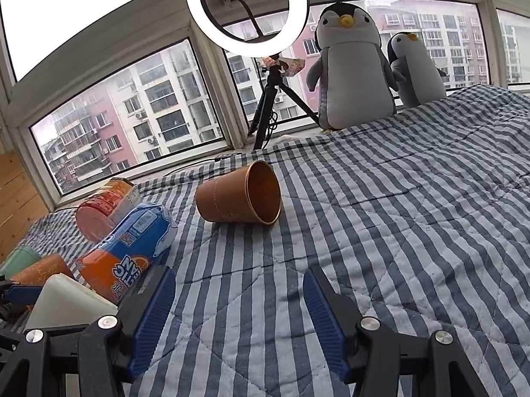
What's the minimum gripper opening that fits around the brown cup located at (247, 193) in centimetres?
Roughly 5.8 centimeters
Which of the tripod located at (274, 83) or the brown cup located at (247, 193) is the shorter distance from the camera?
The brown cup
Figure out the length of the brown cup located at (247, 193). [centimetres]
Roughly 10.3 centimeters
